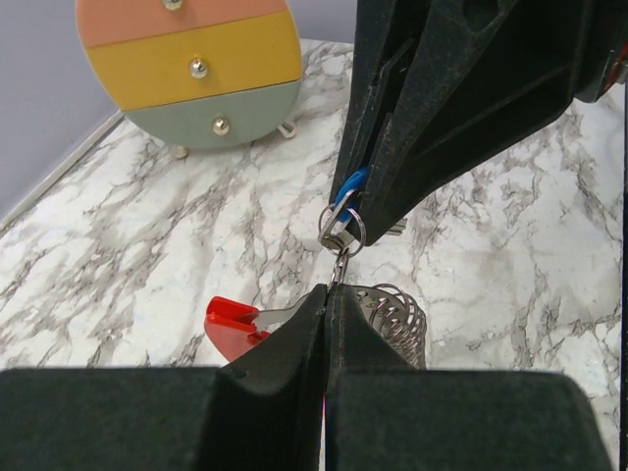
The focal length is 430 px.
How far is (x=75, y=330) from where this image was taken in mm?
462

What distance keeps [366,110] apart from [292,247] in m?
0.37

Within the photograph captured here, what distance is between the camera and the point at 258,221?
1.685 feet

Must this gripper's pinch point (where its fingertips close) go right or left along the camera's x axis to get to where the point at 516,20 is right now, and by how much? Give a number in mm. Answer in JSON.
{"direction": "right", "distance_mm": 46}

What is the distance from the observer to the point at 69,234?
0.55 m

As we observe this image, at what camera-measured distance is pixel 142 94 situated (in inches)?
20.15

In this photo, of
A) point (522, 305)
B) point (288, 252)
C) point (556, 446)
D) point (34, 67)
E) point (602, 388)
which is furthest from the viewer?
point (34, 67)

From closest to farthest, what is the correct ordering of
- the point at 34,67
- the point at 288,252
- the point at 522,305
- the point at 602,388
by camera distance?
the point at 602,388
the point at 522,305
the point at 288,252
the point at 34,67

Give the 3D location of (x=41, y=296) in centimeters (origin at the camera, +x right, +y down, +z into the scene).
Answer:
(-30.2, 6.9, 49.7)

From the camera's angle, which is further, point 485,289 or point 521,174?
point 521,174

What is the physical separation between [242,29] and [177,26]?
0.219 ft

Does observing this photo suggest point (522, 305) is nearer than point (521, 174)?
Yes

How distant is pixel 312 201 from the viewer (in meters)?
0.52

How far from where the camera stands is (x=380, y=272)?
0.44 meters

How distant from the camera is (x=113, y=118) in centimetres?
69.9

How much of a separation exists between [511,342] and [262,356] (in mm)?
354

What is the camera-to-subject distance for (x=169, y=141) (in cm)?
56.7

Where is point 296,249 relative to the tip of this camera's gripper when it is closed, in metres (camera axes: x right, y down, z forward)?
(-0.024, -0.004, 0.330)

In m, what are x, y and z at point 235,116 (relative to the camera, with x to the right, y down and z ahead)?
(-0.097, -0.149, 0.542)

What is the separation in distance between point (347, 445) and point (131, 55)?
532 millimetres

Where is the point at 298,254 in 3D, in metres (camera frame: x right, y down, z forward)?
(-0.016, 0.021, 0.474)

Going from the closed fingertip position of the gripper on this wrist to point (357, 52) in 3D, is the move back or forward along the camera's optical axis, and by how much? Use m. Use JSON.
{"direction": "back", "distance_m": 0.036}

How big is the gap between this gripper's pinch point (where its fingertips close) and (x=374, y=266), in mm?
306

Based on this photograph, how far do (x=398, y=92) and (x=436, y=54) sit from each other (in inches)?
0.74

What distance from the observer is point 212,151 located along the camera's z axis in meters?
0.61

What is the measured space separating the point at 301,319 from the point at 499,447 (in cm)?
8.1

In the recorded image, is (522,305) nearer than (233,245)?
Yes
